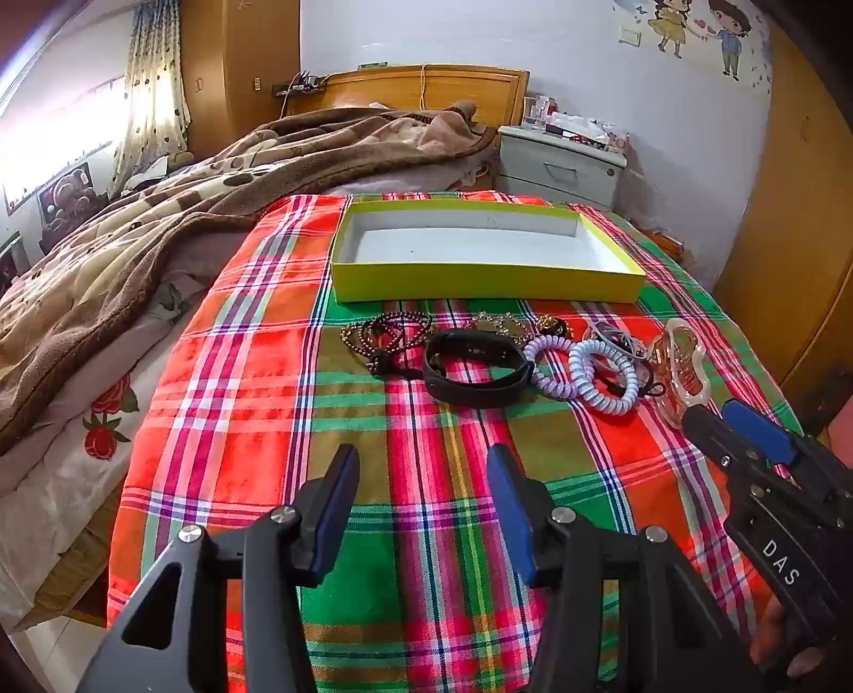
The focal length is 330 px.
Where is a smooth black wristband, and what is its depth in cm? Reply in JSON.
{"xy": [487, 347], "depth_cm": 20.3}
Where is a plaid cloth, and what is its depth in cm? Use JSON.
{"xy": [421, 602], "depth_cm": 11.2}
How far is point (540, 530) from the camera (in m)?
0.07
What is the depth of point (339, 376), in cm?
19.5
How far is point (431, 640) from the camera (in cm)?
10.0
